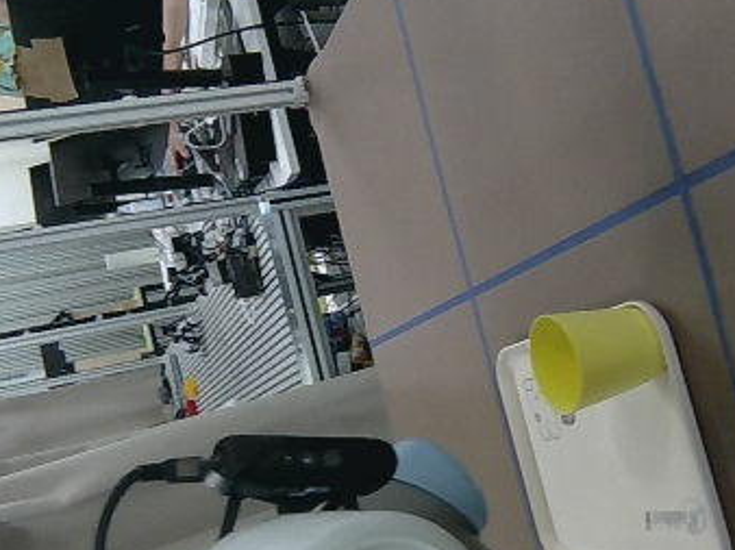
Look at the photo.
How far is the surface at (562, 366) away from the surface at (3, 548) (m)? Roughly is fine. 1.37 m
Depth of the surface at (501, 385) from the viewer (m)? Roughly is fine. 1.01 m
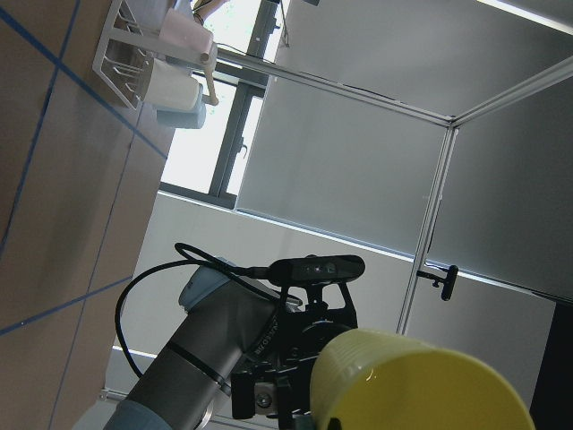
How far is the surface at (342, 185) away from the surface at (463, 189) (m)? Roughly is fine. 0.79 m
Depth of the surface at (62, 35) from the viewer (m)? Roughly is fine. 0.56 m
